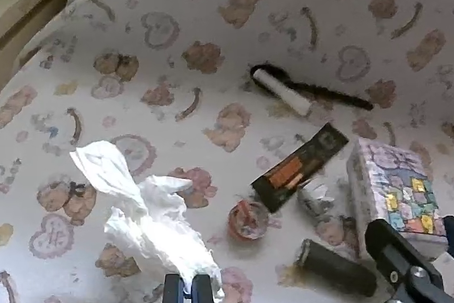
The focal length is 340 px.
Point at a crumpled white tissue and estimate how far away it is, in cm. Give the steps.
Pixel: (150, 219)
Edges: (109, 236), (183, 202)
Span in the image = sqrt((183 - 109)^2 + (236 - 202)^2) = 81 px
Real span: about 3.4 cm
Depth = focal length * real span / span in the image = 340 * 3.4 / 81 = 14.3 cm
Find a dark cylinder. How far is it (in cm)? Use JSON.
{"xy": [337, 269], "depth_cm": 16.9}
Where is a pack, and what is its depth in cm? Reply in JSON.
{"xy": [395, 191], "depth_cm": 17.4}
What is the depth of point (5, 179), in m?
0.20
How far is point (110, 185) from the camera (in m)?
0.14
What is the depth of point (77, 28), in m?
0.26
